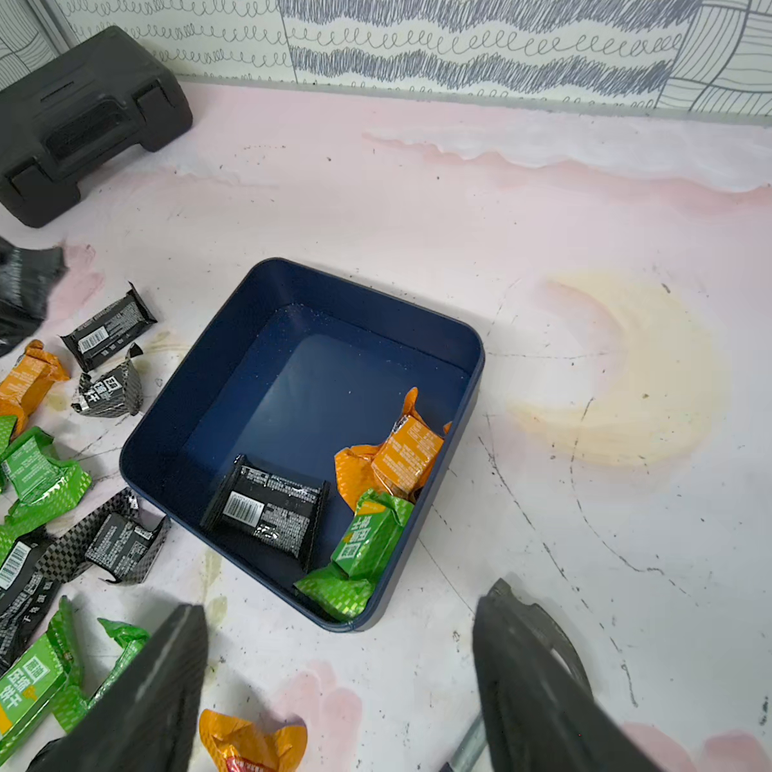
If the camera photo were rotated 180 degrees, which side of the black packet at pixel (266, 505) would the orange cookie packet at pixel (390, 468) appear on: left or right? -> left
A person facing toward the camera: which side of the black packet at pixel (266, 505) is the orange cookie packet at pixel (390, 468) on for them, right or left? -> left
